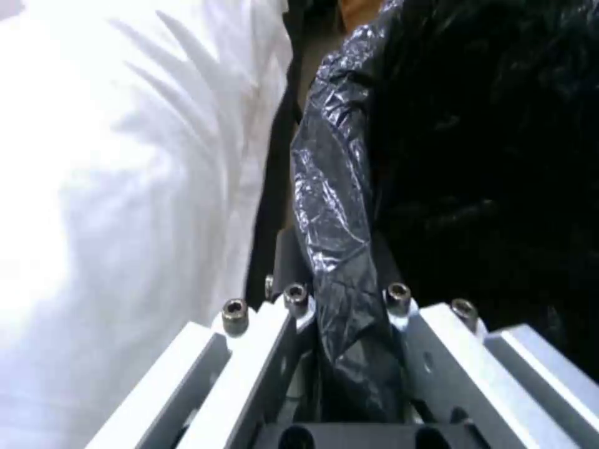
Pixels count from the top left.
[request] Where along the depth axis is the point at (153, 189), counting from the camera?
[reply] approximately 24.3 cm
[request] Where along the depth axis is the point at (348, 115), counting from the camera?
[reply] approximately 11.9 cm
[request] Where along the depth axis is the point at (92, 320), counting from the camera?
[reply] approximately 17.6 cm
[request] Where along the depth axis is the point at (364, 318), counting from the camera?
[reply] approximately 8.9 cm
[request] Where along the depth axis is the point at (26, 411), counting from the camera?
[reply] approximately 14.5 cm
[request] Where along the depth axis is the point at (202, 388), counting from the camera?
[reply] approximately 7.8 cm
